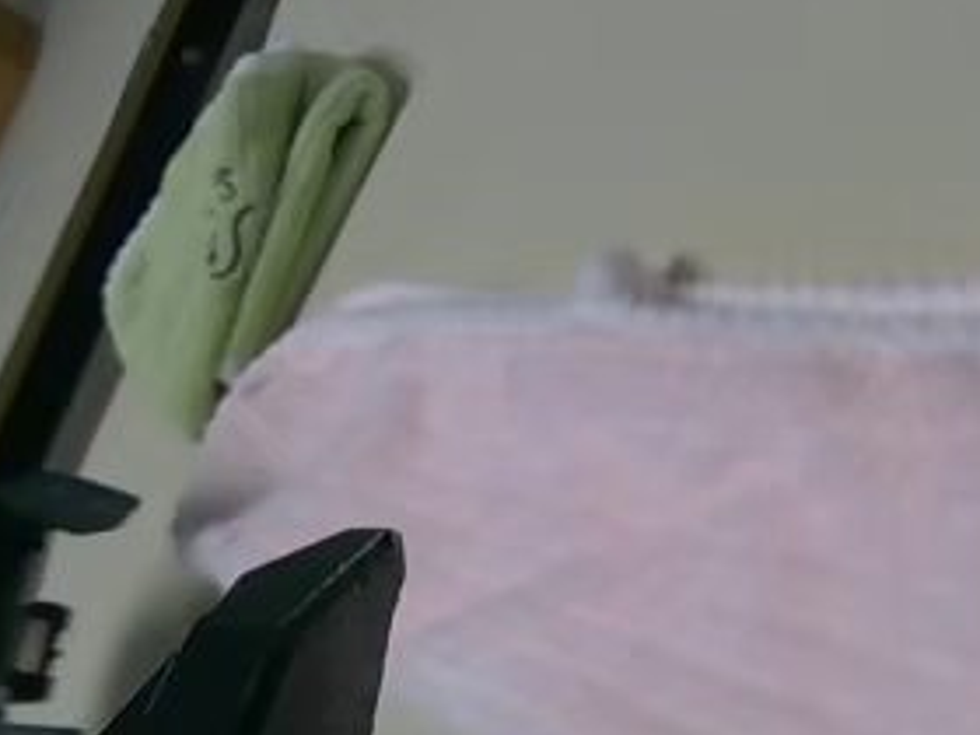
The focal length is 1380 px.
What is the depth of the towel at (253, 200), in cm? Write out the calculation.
True size: about 16.9 cm
Opposite edges: (148, 396), (331, 58)
Apparent size = sqrt((331 - 148)^2 + (396 - 58)^2) = 384 px
Depth = focal length * true size / apparent size = 1380 * 16.9 / 384 = 60.7 cm
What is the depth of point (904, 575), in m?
0.247
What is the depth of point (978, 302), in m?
0.263
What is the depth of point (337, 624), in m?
0.110
